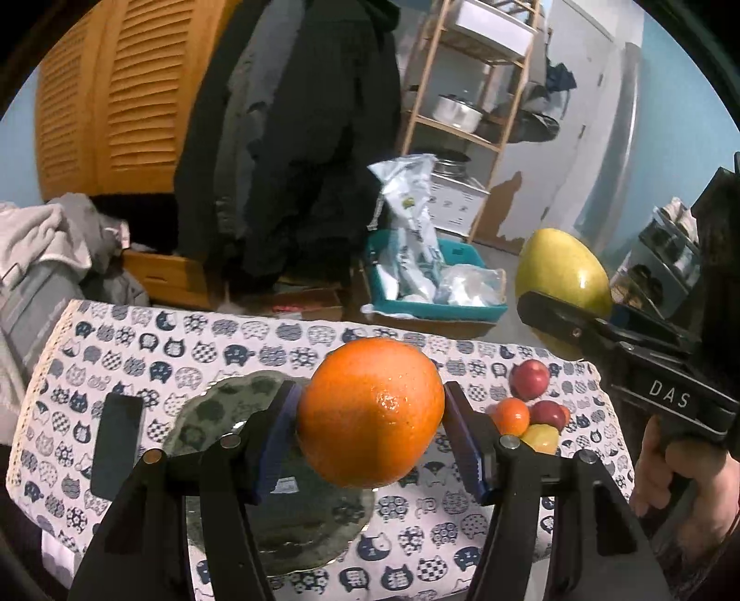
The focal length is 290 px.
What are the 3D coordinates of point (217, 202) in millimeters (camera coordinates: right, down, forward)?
(-318, -230, 506)

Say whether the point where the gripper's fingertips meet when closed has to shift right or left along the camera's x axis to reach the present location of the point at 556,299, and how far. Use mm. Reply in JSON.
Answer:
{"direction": "right", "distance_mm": 94}

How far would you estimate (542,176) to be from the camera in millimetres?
1431

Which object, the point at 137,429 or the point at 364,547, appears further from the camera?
the point at 137,429

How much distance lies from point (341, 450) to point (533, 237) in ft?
0.498

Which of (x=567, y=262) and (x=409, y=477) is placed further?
(x=409, y=477)

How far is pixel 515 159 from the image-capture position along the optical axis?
4.483 feet

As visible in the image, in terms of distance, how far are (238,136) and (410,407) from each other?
21.58 inches

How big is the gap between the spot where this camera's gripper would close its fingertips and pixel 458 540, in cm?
29.6

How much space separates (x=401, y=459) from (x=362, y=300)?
0.582 m

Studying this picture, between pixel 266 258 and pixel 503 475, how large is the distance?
0.582m

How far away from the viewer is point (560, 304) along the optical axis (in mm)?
116

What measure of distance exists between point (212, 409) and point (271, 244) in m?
0.352

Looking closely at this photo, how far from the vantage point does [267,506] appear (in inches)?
9.92

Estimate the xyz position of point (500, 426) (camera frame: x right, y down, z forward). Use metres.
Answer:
(0.200, 0.172, 0.370)

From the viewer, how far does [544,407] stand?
1.253ft

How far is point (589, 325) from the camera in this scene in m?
0.098

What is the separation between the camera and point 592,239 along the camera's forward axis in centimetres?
127.7

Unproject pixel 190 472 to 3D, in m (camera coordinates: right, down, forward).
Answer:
(-0.052, 0.047, 0.061)

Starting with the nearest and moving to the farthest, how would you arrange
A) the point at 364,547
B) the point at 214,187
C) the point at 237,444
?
the point at 237,444 → the point at 364,547 → the point at 214,187

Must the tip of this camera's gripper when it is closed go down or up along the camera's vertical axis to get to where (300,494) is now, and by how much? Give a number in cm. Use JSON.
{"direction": "down", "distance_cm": 17.5}

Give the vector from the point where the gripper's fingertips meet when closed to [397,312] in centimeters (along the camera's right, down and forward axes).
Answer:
(6.3, -3.3, 46.2)

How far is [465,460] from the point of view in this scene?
0.249 feet

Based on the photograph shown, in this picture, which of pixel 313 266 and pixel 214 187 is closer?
pixel 214 187

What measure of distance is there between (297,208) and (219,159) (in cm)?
19.8

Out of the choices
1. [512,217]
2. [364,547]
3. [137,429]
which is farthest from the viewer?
[512,217]

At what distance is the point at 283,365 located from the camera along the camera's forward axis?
1.281ft
